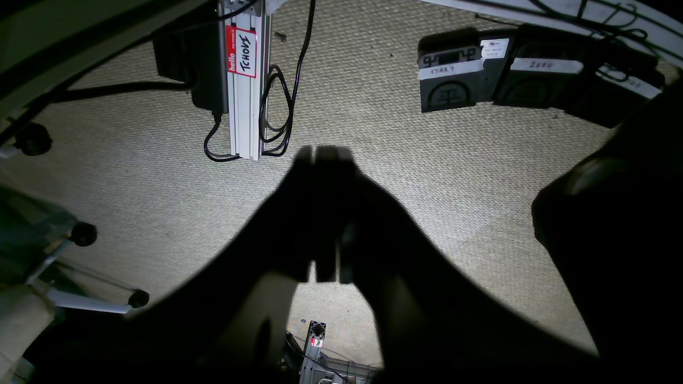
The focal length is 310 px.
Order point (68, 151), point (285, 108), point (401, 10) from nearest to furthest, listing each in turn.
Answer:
1. point (401, 10)
2. point (285, 108)
3. point (68, 151)

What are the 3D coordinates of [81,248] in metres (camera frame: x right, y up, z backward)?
(-0.940, -0.204, -1.103)

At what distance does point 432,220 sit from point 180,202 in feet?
2.262

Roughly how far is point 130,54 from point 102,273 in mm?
995

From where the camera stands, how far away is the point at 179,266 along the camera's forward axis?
1.105 metres

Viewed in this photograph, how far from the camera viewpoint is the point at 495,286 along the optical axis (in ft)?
3.167

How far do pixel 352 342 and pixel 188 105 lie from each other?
1124 millimetres

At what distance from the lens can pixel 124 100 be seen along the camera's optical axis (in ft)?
2.199

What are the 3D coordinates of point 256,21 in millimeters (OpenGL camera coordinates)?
(-130, 260, -470)

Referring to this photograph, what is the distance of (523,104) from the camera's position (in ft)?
1.813

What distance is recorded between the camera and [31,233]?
1070mm

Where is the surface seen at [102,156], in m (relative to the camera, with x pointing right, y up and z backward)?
(-0.621, 0.093, -0.792)

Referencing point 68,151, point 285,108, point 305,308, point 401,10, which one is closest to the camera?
point 401,10

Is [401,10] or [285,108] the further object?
[285,108]

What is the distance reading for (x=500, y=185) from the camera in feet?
2.337

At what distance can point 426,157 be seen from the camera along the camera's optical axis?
2.238 feet

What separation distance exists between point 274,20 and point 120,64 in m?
0.357

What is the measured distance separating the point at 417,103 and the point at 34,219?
4.182 feet

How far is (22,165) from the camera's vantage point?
0.853m

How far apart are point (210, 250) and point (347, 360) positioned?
0.870 meters

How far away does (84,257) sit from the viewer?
1144 millimetres
